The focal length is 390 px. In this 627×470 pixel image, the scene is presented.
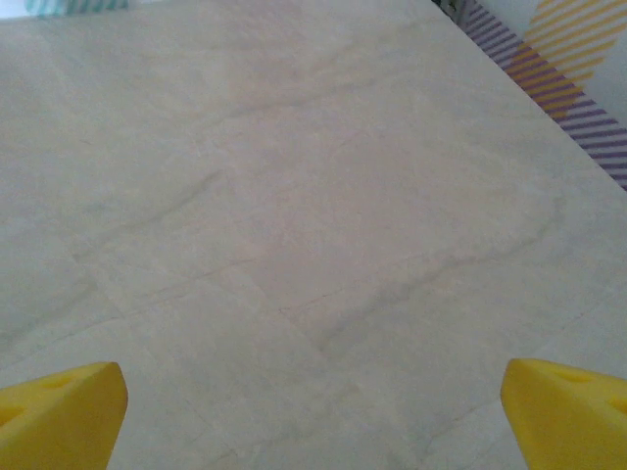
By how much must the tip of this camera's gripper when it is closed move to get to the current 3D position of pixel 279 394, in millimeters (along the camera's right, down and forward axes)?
(-14, 33, 73)

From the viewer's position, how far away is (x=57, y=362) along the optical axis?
17.2 centimetres

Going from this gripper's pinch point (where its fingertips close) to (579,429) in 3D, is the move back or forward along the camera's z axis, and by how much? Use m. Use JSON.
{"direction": "back", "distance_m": 0.024}

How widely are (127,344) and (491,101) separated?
291 mm

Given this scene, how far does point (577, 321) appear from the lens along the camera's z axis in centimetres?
18.7

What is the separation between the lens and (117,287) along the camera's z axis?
19.5 cm

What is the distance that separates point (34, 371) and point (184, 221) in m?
0.099

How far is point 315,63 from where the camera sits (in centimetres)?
31.6

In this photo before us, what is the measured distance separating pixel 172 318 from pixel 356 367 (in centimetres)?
9.0

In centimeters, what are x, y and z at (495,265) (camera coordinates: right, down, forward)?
(10.0, 1.6, 20.5)

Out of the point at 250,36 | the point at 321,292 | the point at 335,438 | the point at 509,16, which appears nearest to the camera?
the point at 335,438

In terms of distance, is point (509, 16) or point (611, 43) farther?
point (509, 16)

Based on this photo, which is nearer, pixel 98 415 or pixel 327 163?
pixel 98 415

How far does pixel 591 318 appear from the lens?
188mm

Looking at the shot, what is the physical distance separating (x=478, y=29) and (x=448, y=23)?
0.077 m

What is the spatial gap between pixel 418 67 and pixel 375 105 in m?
0.066

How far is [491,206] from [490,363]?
3.84 inches

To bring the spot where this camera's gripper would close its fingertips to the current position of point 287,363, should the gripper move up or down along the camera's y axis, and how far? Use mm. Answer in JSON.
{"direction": "down", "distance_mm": 22}

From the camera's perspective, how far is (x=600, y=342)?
0.181m

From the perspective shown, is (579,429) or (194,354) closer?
(579,429)

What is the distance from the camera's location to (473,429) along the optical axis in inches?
6.23

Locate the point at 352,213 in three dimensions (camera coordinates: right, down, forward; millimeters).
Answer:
(25, -13, 224)

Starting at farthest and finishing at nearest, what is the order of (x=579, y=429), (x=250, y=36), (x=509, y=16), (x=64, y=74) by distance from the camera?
(x=509, y=16)
(x=250, y=36)
(x=64, y=74)
(x=579, y=429)

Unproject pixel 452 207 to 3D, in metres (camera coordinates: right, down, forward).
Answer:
(0.085, -0.017, 0.228)

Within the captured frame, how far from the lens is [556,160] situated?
9.96 inches

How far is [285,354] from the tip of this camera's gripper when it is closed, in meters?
0.086

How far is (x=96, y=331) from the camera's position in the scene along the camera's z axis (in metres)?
0.181
